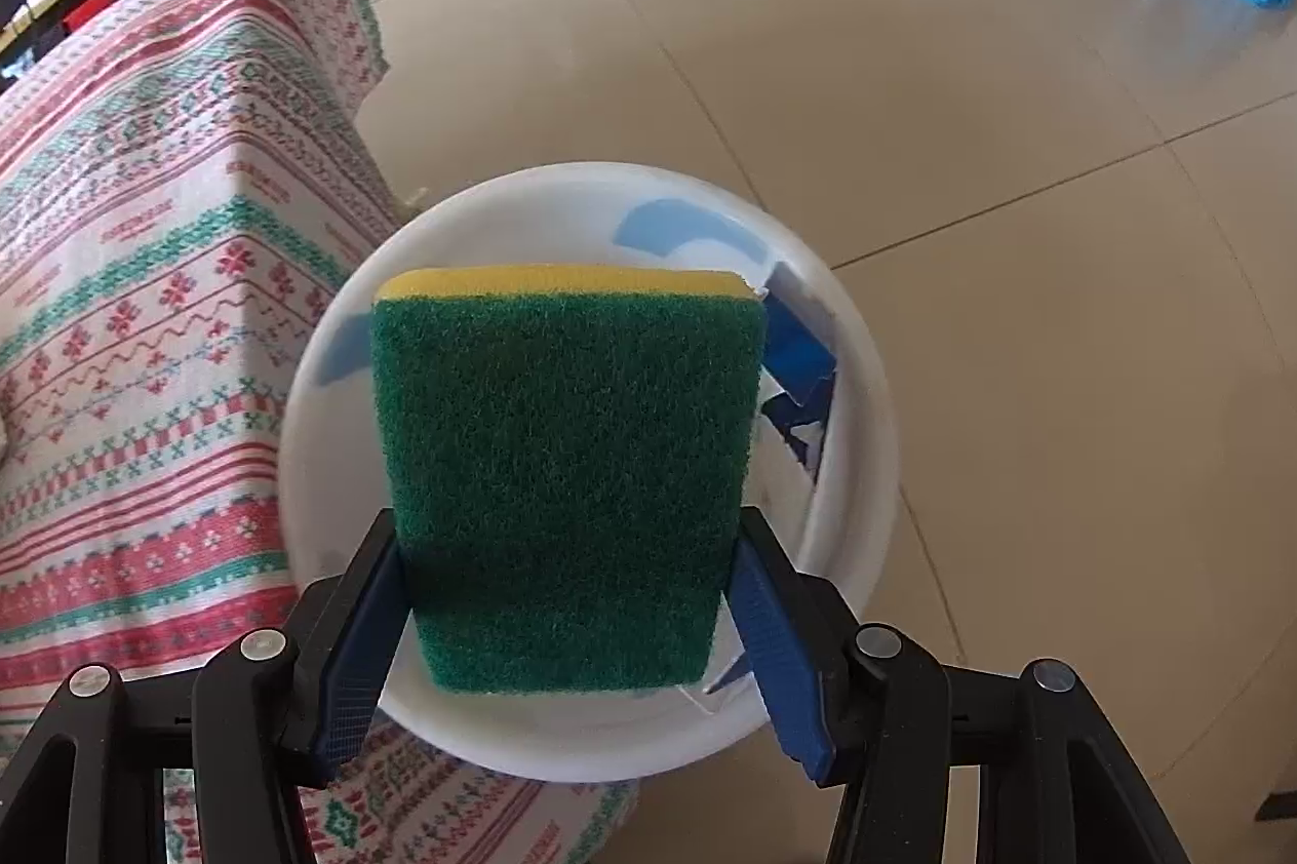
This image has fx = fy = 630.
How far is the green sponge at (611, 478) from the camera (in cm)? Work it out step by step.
Actual size ≈ 5.8 cm
Opposite edges: (389, 478), (743, 478)
Apparent size = 743 − 389 = 354 px
Distance = focal length × actual size / apparent size = 630 × 5.8 / 354 = 10.3 cm
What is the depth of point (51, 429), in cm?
18.9
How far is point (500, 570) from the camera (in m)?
0.102
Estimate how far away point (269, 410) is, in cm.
19.0
